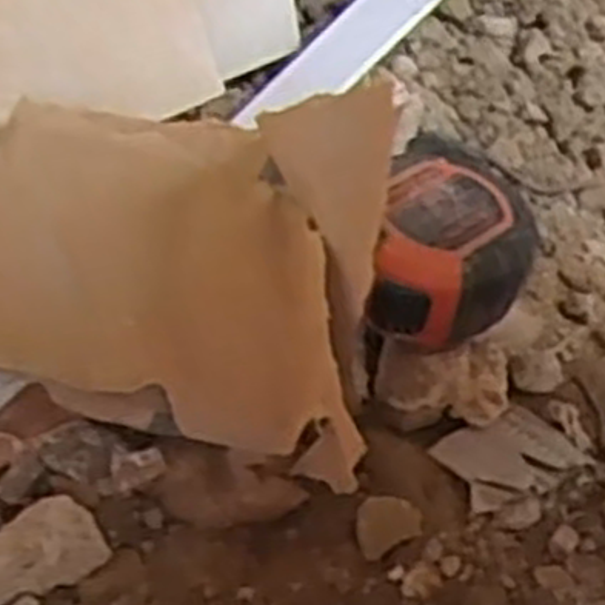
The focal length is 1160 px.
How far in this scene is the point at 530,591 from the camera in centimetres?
41.3

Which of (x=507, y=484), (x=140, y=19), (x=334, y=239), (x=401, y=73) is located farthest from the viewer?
(x=401, y=73)

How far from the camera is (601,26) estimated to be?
0.695 m

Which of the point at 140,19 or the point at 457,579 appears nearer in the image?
the point at 457,579

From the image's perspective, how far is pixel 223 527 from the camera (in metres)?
0.425

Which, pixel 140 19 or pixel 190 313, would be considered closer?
pixel 190 313

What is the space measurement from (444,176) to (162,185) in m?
0.114

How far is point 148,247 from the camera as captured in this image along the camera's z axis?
46.6 centimetres

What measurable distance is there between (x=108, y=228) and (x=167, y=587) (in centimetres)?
14.5

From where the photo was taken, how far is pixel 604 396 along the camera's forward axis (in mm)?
493

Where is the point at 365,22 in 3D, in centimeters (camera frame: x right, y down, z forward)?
(3.4, -14.9, 63.4)

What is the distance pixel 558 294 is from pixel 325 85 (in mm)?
168

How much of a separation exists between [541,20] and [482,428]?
32.4 centimetres

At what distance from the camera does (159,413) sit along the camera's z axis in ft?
1.426

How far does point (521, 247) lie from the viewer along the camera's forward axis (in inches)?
18.19

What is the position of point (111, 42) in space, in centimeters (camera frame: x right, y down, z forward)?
(-8.7, -11.8, 54.3)

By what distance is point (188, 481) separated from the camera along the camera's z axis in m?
0.428

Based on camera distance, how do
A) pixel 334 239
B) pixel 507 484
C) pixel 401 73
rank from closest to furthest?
pixel 334 239 → pixel 507 484 → pixel 401 73

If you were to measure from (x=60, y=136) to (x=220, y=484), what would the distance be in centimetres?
16.1

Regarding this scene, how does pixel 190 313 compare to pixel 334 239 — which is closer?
pixel 334 239

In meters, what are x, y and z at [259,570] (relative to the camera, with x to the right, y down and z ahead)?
(-0.016, 0.097, 0.417)

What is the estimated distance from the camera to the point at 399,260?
43.6 cm

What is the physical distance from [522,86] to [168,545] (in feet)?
1.148
